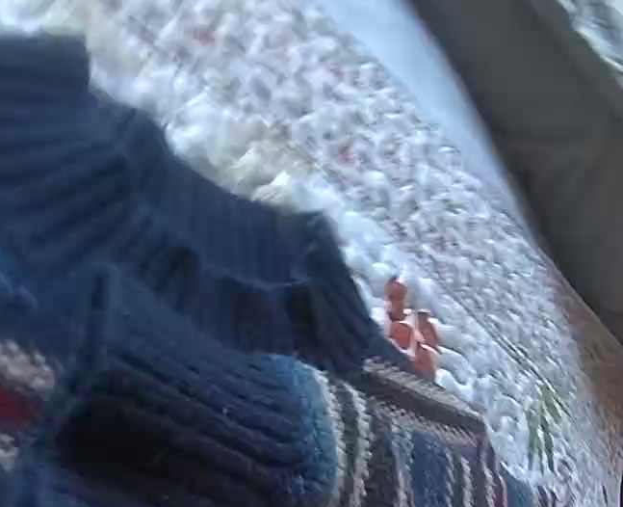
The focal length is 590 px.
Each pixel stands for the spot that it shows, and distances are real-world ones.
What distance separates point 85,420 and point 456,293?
297mm

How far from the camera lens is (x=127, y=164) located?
16.5 cm

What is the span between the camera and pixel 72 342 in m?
0.126

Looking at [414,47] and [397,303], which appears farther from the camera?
[414,47]

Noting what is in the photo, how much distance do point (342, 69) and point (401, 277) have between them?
135mm

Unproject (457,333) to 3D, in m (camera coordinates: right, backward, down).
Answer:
(0.091, -0.359, 0.046)

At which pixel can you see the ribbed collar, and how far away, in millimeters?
(117,183), 160 millimeters

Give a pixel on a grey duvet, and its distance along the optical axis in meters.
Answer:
(598,86), 0.591 meters

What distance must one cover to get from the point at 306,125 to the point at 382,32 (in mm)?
211

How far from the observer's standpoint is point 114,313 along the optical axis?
4.74 inches

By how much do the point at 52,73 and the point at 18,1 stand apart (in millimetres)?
42

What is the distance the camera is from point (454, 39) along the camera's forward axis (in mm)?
594

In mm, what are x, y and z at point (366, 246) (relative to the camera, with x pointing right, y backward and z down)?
(27, -297, -4)

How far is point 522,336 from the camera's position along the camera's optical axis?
465 millimetres

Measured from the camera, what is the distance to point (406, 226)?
343 millimetres

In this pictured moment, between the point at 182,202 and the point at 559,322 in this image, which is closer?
the point at 182,202

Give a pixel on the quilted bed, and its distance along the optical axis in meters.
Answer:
(261, 86), 0.269 meters

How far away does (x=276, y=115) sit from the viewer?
0.884 feet

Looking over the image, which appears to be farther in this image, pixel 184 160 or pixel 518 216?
pixel 518 216

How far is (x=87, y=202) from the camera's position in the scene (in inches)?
5.79
